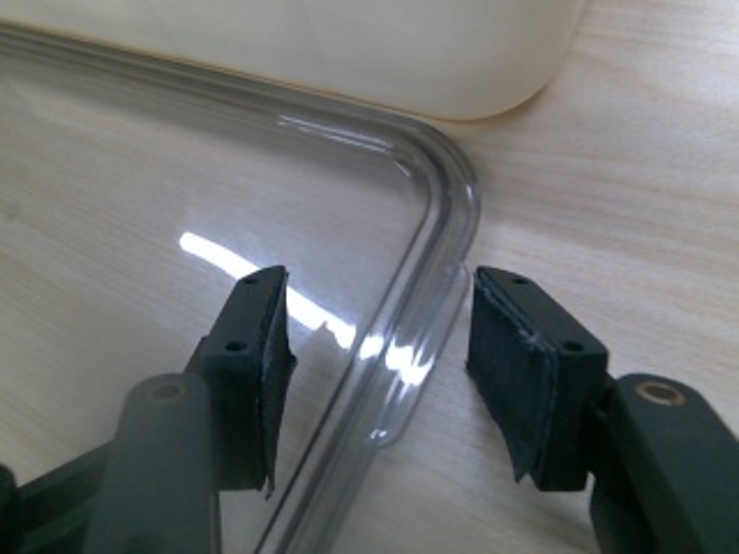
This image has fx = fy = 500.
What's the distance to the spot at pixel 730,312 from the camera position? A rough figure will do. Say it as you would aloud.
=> eleven centimetres
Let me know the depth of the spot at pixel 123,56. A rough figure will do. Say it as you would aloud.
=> seventeen centimetres
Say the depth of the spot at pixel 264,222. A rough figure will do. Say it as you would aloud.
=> fourteen centimetres
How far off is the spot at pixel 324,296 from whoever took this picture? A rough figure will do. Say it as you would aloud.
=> twelve centimetres
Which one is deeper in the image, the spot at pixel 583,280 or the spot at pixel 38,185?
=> the spot at pixel 38,185
